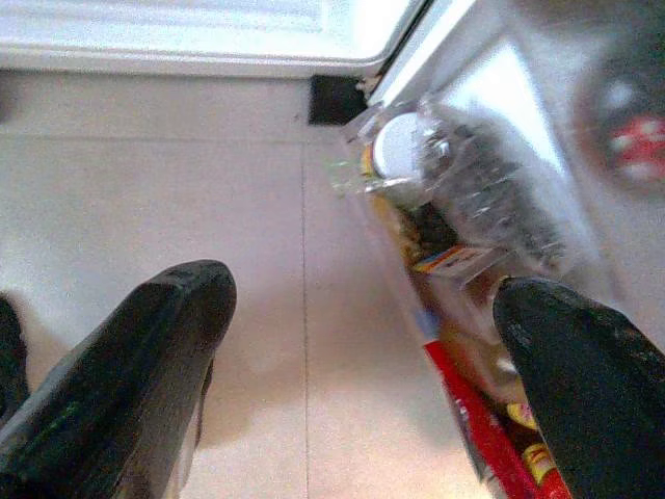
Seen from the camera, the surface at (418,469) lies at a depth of 660 millimeters.
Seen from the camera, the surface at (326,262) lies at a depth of 649 millimeters.
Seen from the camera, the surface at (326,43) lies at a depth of 554 millimeters.
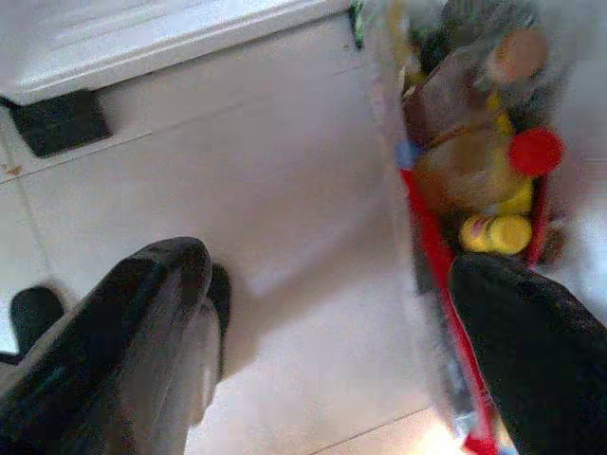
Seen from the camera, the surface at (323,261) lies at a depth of 652 millimeters.
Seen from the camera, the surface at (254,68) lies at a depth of 640 millimeters.
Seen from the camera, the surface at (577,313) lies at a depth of 68 millimeters.
